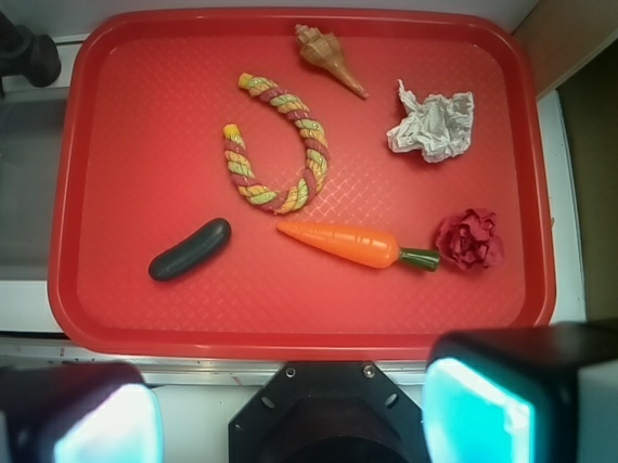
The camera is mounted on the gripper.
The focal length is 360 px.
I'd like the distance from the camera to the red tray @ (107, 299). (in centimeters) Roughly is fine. 27
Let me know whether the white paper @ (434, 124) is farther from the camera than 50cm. No.
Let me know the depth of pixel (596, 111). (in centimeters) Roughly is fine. 29
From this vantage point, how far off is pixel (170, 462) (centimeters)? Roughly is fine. 26
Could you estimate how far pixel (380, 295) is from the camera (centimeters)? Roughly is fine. 28
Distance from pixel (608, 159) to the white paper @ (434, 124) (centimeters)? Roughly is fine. 15
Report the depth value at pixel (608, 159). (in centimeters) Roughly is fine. 28
